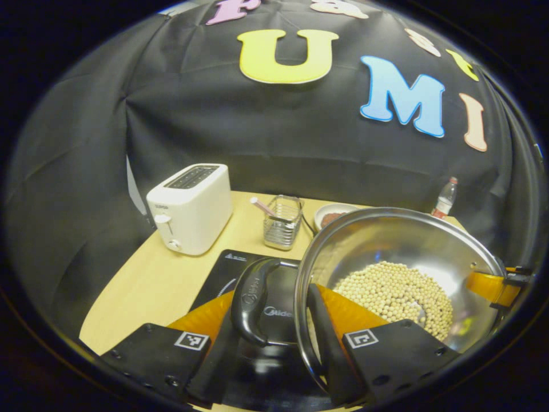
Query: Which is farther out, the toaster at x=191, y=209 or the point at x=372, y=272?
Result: The toaster at x=191, y=209 is further.
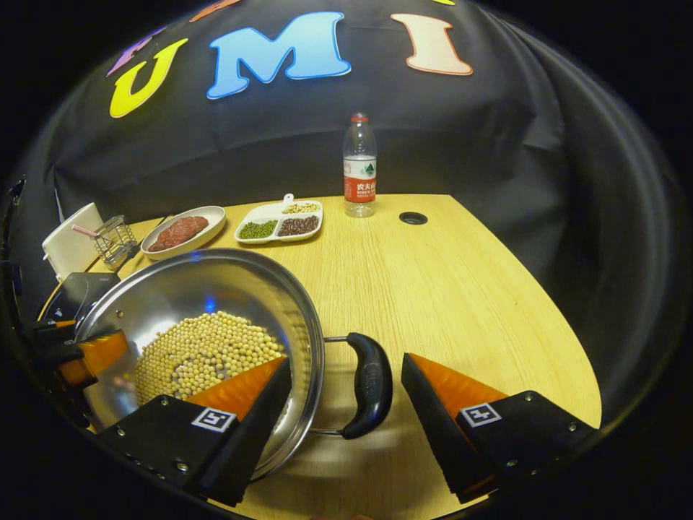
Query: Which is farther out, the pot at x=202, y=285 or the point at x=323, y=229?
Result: The point at x=323, y=229 is further.
